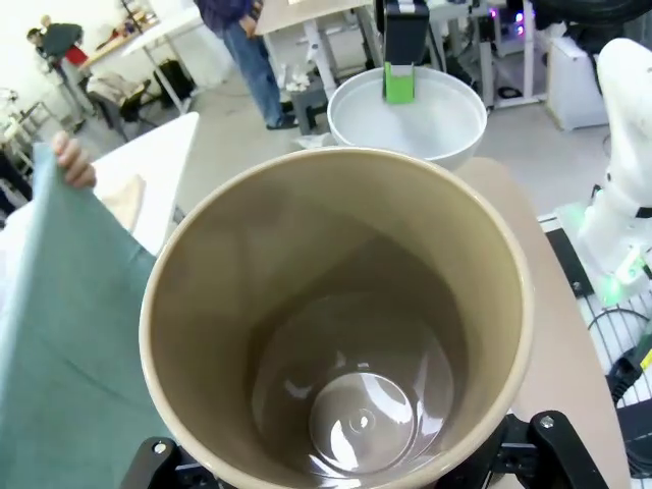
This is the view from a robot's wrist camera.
| point (636, 127) z distance from camera | 1.2 feet |
| which nearer point (43, 127) or point (627, 139) | point (627, 139) |
| closer to viewer point (502, 102) vs point (631, 259) | point (631, 259) |
| depth to point (604, 116) | 5.6 feet |
| point (250, 127) distance to camera | 8.0 feet |
| point (250, 127) distance from point (502, 102) | 5.6 feet |
| est. distance point (604, 116) to point (631, 259) | 6.1 feet |
